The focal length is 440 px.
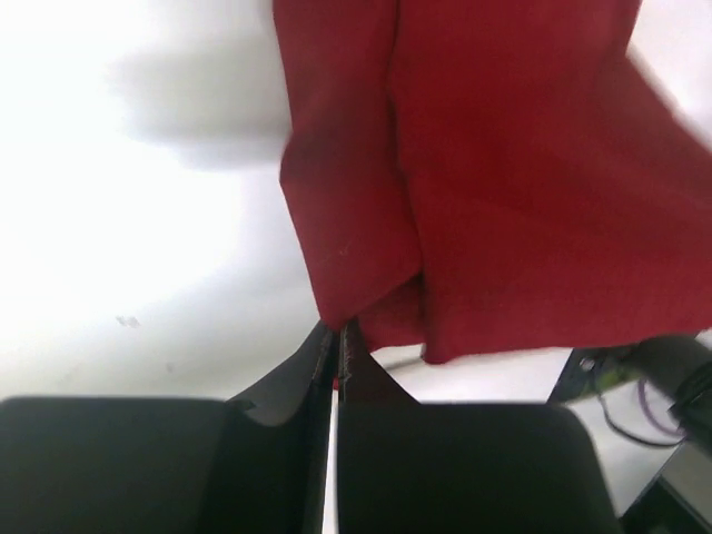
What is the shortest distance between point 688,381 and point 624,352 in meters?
0.058

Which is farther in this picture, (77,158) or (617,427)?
(617,427)

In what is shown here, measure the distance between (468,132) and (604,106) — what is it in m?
0.075

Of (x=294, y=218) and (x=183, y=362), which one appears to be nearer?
(x=294, y=218)

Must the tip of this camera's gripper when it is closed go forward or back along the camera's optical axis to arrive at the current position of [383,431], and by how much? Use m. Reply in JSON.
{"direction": "back", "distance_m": 0.117}

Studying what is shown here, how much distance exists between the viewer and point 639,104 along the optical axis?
212 millimetres

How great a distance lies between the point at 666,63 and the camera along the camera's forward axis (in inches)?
10.32

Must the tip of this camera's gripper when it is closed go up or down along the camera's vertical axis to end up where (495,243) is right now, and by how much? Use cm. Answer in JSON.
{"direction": "up", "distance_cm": 2.7}

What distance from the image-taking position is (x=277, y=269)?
0.237m

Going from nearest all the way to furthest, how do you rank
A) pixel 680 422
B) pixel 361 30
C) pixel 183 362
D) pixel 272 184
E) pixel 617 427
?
1. pixel 361 30
2. pixel 272 184
3. pixel 183 362
4. pixel 680 422
5. pixel 617 427

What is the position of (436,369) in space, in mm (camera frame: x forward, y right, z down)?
(333, 61, 75)

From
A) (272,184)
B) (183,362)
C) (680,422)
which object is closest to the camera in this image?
(272,184)

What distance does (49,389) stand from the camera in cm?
22.4

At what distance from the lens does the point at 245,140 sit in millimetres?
194

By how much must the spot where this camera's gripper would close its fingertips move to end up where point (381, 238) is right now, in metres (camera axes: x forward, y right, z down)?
(0.001, 0.015, -0.028)

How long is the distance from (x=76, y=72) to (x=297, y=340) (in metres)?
0.175

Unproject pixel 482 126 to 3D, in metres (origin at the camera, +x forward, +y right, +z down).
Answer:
(0.195, 0.056, -0.065)

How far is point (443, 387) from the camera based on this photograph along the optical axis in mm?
351

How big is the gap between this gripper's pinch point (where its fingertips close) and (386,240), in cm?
3.2

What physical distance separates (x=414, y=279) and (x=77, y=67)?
0.473 feet

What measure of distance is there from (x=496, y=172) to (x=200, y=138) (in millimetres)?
127

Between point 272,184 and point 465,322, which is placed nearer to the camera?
point 465,322

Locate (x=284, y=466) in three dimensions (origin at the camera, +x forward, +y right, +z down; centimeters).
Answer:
(5.2, -0.9, 2.3)

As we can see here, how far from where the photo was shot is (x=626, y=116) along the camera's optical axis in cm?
20.8

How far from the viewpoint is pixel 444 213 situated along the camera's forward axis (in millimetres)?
166

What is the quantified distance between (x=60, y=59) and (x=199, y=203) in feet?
0.238

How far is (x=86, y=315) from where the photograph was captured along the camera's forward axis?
0.688 feet
